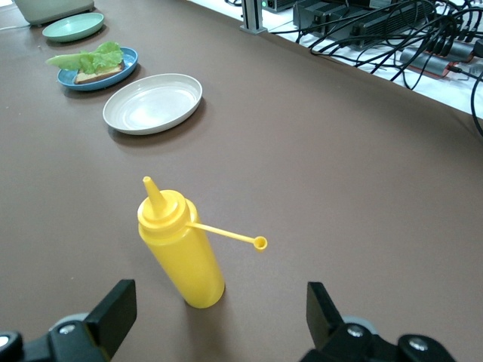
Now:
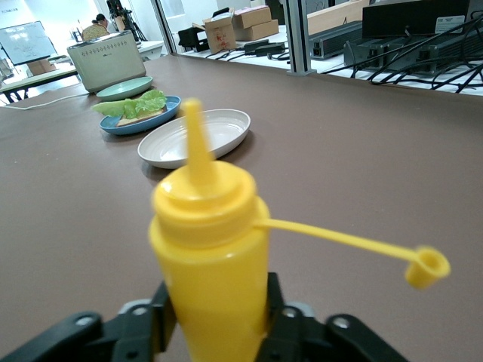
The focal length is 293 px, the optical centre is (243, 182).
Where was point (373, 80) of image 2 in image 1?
[313, 49]
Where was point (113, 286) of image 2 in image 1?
[101, 234]
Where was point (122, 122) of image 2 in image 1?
[81, 77]
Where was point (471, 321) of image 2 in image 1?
[319, 251]
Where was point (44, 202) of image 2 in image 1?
[21, 161]
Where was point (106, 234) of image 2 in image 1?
[87, 193]
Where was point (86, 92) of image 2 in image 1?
[26, 23]
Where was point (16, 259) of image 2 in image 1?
[14, 213]
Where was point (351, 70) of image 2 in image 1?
[297, 34]
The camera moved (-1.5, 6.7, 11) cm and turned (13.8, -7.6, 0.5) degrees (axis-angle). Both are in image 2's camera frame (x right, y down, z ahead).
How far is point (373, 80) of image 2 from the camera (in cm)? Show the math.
Same point in image 1: (313, 49)
Lens distortion: small
Corrected for the turn = (313, 49) rotated by (-13.8, 7.6, -0.5) degrees = (348, 123)
Disparity in y = 123 - 80 = 43 px
Pixels from centre = 123 - 182 = -59 px
Depth = (focal length · move down - pixels from centre · move ahead) / disparity = (293 · 6.7 - (-59) · 11) / 43 = (1963.1 - (-649)) / 43 = 2612.1 / 43 = 60.7 cm
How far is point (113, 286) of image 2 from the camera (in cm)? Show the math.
Same point in image 1: (101, 234)
Lens distortion: small
Corrected for the turn = (101, 234) rotated by (-13.8, 7.6, -0.5) degrees = (139, 308)
Disparity in x = 139 - 113 = 26 px
Pixels from centre = 139 - 243 = -104 px
Depth = (focal length · move right - pixels from centre · move ahead) / disparity = (293 · (-1.5) - (-104) · 11) / 26 = (-439.5 - (-1144)) / 26 = 704.5 / 26 = 27.1 cm
